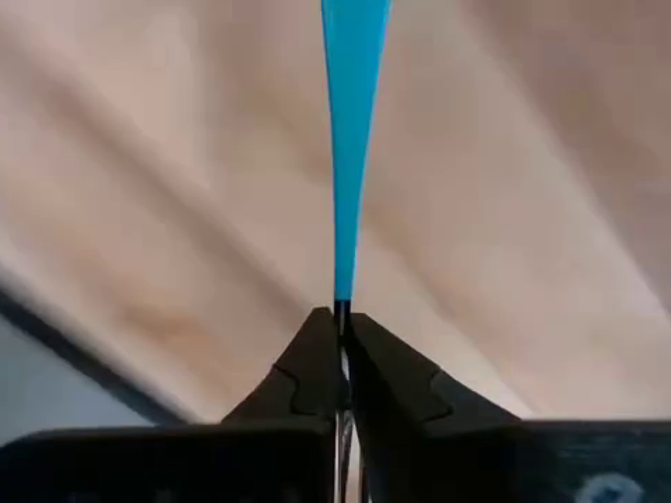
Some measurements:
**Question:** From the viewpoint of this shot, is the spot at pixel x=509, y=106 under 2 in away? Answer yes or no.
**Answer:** No

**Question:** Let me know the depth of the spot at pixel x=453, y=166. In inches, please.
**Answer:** 4.8 in

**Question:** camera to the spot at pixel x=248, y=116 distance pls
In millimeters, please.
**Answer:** 122 mm

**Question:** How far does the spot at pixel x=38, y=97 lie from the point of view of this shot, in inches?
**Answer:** 5.0 in

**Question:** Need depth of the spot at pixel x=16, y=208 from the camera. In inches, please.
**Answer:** 6.1 in

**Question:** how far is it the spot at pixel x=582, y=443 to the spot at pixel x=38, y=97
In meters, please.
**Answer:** 0.153 m

